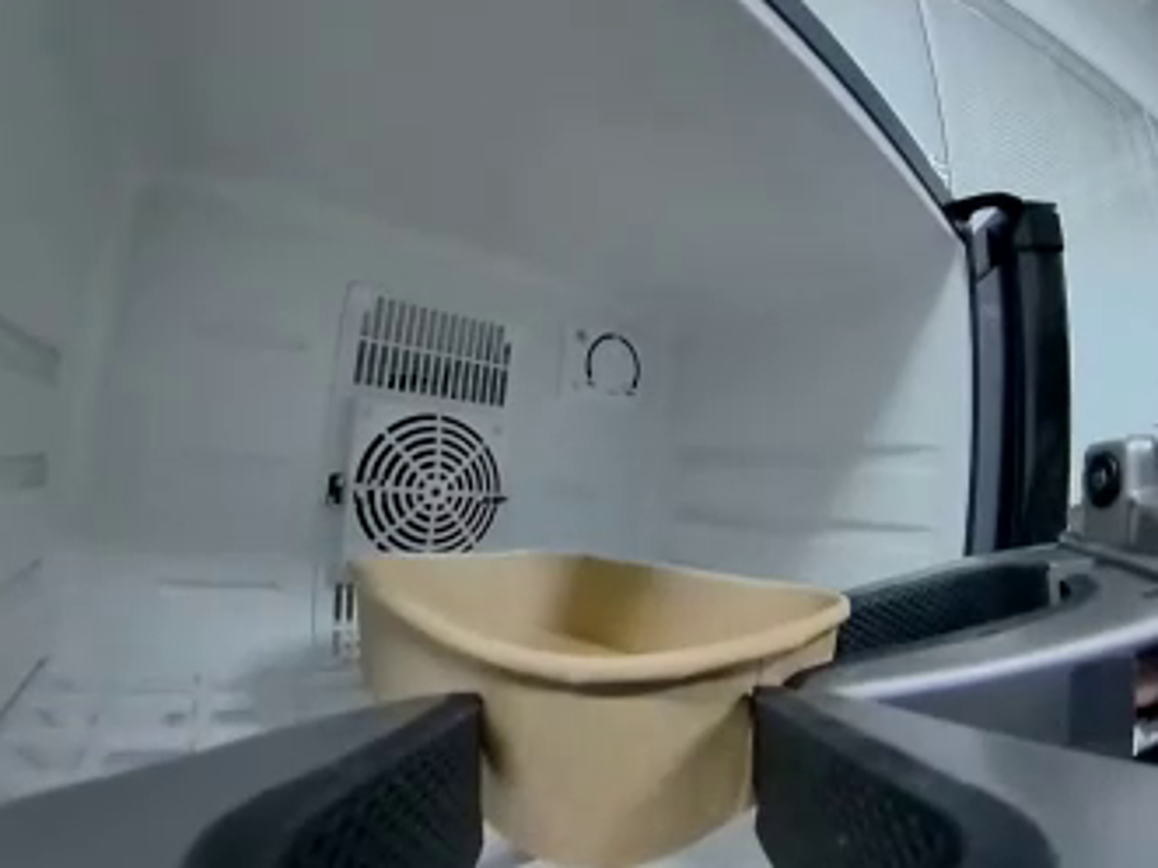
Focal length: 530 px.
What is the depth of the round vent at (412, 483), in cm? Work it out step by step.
True span ≈ 7.8 cm
Endpoints: (355, 483), (498, 483)
Span in the image = 498 - 355 = 143 px
Distance from the camera = focal length · true span / span in the image = 530 · 7.8 / 143 = 28.9 cm
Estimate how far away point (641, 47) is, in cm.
13.5
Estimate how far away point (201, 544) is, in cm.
20.5
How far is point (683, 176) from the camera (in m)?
0.20
